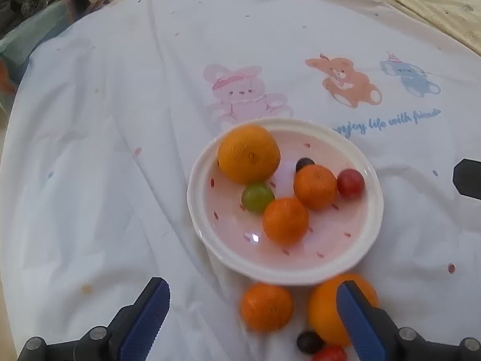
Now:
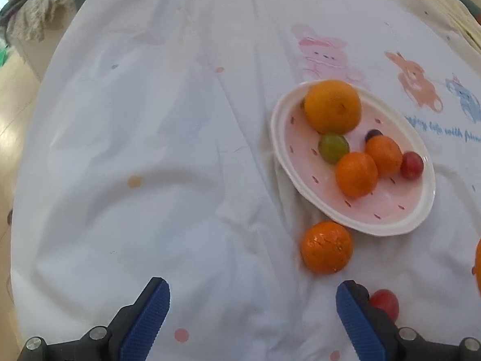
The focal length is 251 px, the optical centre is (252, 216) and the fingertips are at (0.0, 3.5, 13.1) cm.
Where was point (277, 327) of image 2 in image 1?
out of view
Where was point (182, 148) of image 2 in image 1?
[116, 248]
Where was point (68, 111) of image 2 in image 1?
[24, 231]
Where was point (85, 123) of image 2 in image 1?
[39, 241]
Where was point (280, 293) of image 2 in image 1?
[229, 360]
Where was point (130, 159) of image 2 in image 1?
[78, 270]
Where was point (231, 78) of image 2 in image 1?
[148, 156]
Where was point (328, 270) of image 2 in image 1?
[274, 328]
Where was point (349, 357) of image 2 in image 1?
out of view
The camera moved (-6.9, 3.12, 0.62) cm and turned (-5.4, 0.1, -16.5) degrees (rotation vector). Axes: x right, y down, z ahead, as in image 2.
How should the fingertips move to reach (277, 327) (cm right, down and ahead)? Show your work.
In image 1: out of view, so can't triangulate
Depth ≈ 17.6 cm
Right of the camera ≈ 1.9 cm
Down from the camera ≈ 8.4 cm
From the fingertips = (right, down, depth) - fingertips = (1.9, 8.4, 17.6) - (0.0, 3.5, 13.1) = (1.9, 4.9, 4.5) cm
Between the fingers? no
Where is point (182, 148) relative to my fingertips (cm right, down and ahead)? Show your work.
In image 1: (116, 248)
Lens distortion: too large to triangulate
Depth ≈ 20.4 cm
Right of the camera ≈ -6.0 cm
Down from the camera ≈ -5.8 cm
From the fingertips = (right, down, depth) - fingertips = (-6.0, -5.8, 20.4) - (0.0, 3.5, 13.1) = (-6.0, -9.3, 7.3) cm
Between the fingers? no
